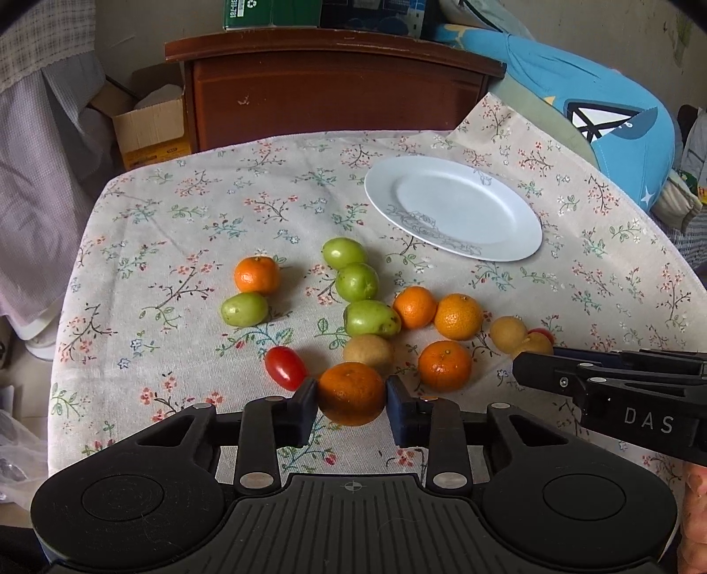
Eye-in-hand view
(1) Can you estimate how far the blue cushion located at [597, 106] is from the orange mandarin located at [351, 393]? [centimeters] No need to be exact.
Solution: Best guess: 45 centimeters.
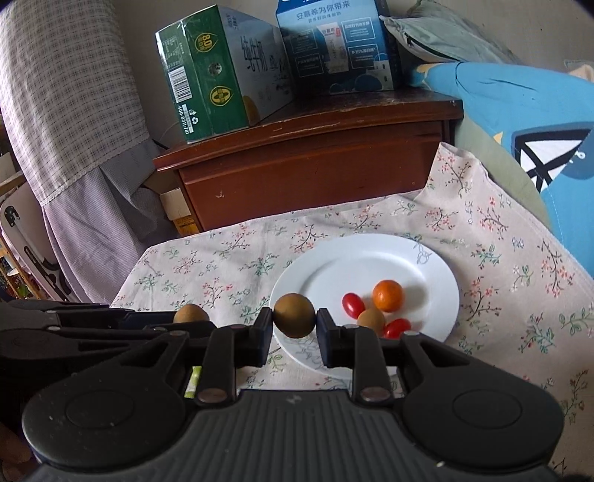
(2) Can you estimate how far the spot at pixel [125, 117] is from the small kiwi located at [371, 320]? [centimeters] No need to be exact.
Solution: Best guess: 70 centimeters.
